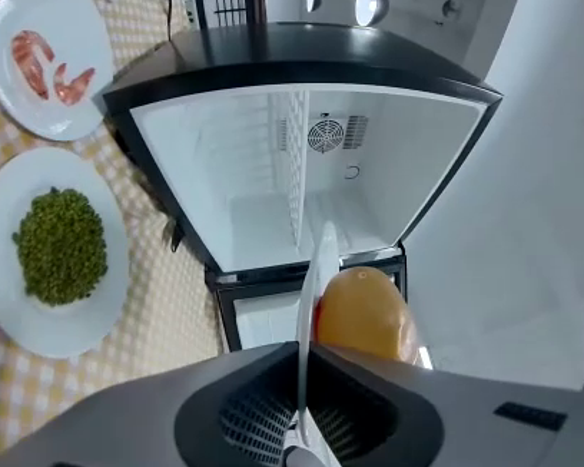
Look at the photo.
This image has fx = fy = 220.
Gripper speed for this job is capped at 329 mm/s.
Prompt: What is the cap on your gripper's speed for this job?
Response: Your gripper speed is capped at 329 mm/s.

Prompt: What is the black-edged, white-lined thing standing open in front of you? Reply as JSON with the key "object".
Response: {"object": "mini fridge"}

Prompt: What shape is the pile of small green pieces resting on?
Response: Round and flat

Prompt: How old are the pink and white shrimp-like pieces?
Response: Can't tell from the photo

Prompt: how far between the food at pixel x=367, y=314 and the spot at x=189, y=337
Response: 350 mm

